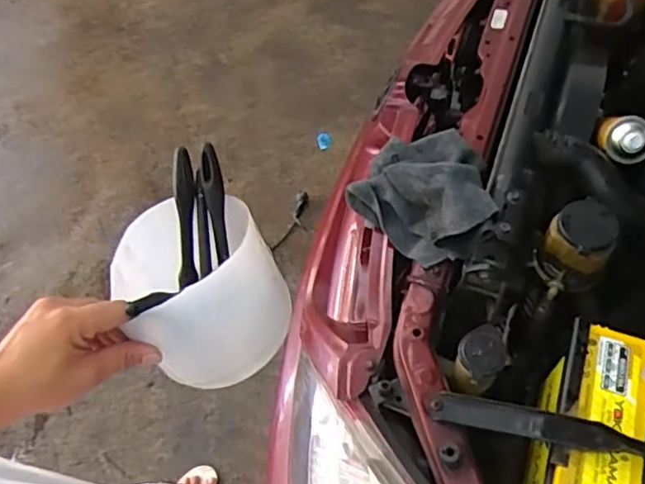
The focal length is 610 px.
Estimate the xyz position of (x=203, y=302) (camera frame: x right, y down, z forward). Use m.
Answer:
(-0.107, 0.055, 0.546)

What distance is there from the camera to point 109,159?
1995mm

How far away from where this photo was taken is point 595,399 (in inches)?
26.14

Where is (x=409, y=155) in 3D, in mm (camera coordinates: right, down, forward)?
(125, -124, 875)

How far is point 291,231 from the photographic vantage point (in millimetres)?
1887

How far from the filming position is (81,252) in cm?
186.8

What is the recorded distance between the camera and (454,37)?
1.08 m

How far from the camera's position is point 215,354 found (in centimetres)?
58.3

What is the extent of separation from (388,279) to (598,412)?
0.31 m

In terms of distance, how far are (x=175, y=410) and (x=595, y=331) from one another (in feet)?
3.94

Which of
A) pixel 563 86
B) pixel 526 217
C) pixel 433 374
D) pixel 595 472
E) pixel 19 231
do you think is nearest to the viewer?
pixel 595 472

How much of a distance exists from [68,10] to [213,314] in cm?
226.3

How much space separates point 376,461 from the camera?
66.4cm

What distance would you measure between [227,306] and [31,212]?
62.55 inches

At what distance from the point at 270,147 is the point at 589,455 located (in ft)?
5.20

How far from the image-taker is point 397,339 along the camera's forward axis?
758 millimetres

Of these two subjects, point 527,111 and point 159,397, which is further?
point 159,397

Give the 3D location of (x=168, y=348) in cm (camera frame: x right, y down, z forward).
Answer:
(-14.2, 9.8, 55.9)

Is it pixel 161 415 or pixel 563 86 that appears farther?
pixel 161 415

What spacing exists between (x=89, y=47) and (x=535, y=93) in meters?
1.85

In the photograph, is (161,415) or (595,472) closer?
(595,472)

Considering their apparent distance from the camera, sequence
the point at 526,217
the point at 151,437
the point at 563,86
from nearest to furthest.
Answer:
the point at 526,217, the point at 563,86, the point at 151,437

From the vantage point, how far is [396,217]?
2.777 feet
